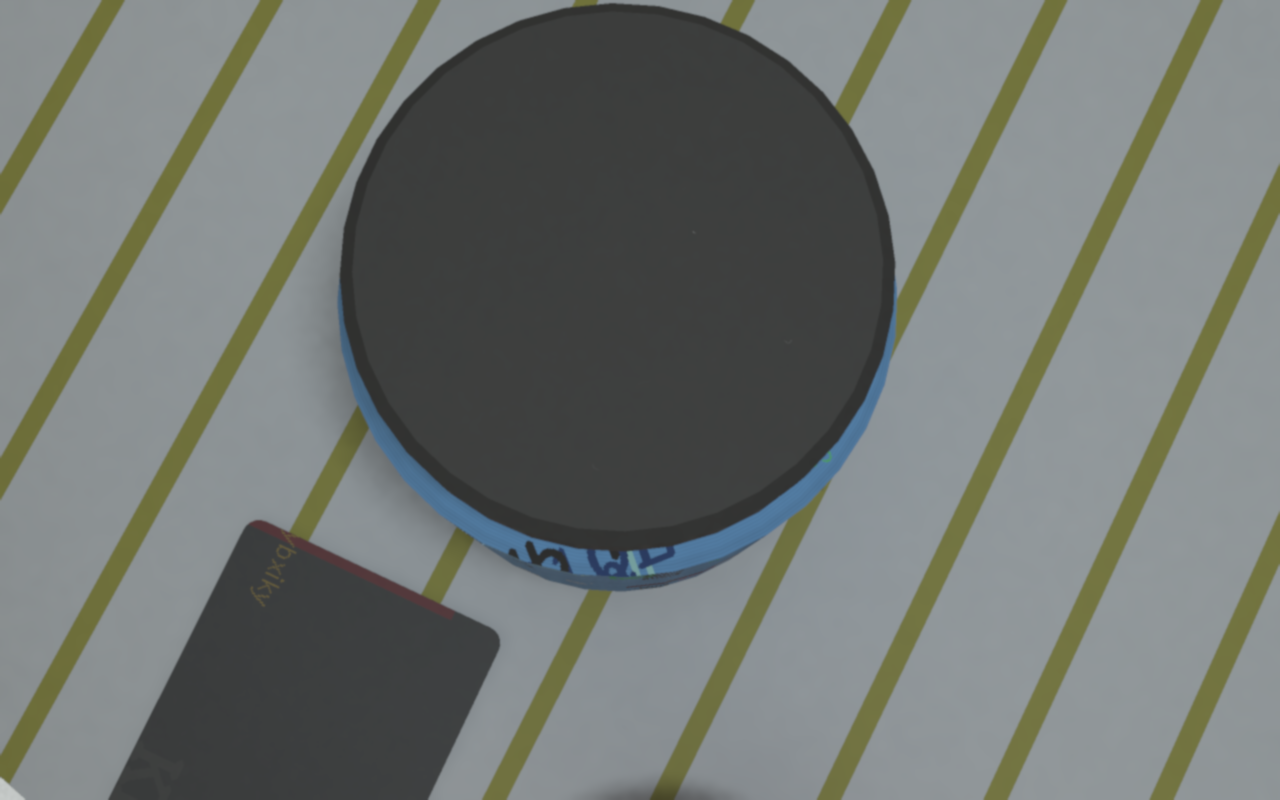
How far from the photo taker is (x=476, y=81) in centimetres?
22.6

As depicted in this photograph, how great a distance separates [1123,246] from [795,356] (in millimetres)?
134

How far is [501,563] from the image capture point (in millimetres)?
320

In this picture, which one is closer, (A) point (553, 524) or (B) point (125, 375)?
(A) point (553, 524)

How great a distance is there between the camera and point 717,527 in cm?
22.0

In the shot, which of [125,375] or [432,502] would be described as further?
[125,375]

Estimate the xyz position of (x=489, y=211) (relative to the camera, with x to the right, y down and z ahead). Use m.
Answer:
(-0.020, -0.025, 0.224)

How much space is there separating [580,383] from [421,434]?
22 mm

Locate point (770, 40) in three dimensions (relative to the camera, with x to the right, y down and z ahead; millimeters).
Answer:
(26, -72, 335)

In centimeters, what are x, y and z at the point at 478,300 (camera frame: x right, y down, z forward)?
(-2.1, -1.3, 22.2)

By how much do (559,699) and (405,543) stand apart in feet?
0.137

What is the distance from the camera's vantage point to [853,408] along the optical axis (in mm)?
222

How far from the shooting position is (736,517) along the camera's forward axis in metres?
0.220

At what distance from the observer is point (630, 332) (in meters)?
0.222

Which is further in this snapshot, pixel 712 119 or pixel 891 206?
pixel 891 206

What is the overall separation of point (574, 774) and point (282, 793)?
0.055 meters

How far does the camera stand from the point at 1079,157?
13.10 inches

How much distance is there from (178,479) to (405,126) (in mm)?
123

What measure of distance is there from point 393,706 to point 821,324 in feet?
0.441

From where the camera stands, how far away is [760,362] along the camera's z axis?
0.727ft

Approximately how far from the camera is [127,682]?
315 mm
